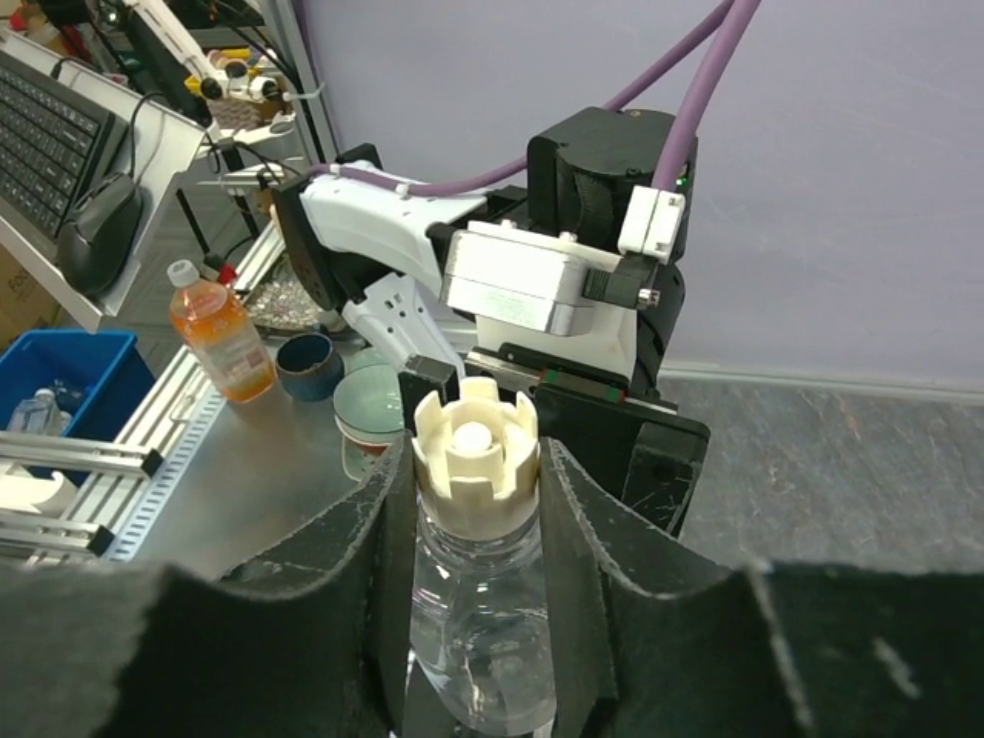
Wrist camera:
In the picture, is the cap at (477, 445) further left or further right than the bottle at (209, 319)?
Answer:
right
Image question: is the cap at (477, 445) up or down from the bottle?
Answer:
down
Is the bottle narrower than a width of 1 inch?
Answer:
No
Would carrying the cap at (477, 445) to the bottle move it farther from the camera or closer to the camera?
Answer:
farther
